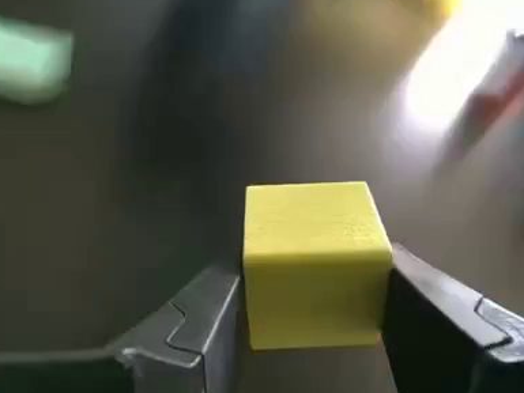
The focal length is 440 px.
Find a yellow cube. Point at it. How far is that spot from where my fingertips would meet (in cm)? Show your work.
Where the fingertips would meet: at (317, 263), depth ≈ 10.9 cm
Yellow cube: at (316, 246), depth ≈ 9.2 cm
Forward = object depth - fingertip depth = 9.2 - 10.9 = -1.7 cm
Right of the fingertips ≈ -0.2 cm
Down from the fingertips ≈ -0.6 cm
Total distance = √(forward² + right² + down²) = √((-1.7)² + (-0.2)² + (-0.6)²) = 1.8 cm
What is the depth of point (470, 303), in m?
0.073
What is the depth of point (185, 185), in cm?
24.7
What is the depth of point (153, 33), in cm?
27.6
